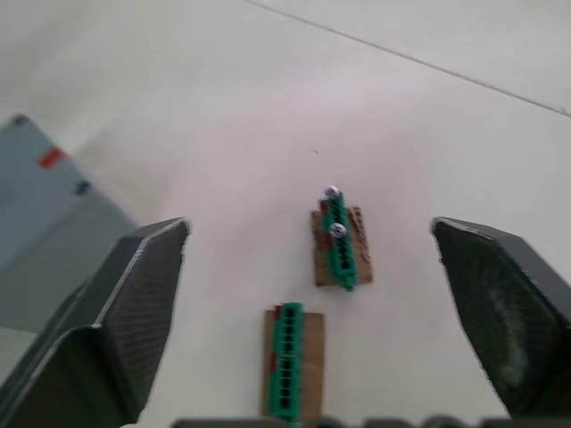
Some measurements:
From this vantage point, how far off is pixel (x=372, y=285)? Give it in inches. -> Roughly 6.2 in
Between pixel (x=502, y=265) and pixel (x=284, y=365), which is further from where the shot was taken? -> Pixel (x=284, y=365)
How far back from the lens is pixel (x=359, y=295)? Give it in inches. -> Roughly 6.2 in
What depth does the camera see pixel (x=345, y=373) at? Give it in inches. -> Roughly 5.6 in
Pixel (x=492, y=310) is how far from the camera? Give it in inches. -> Roughly 2.9 in
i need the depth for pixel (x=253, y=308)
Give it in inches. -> Roughly 6.4 in
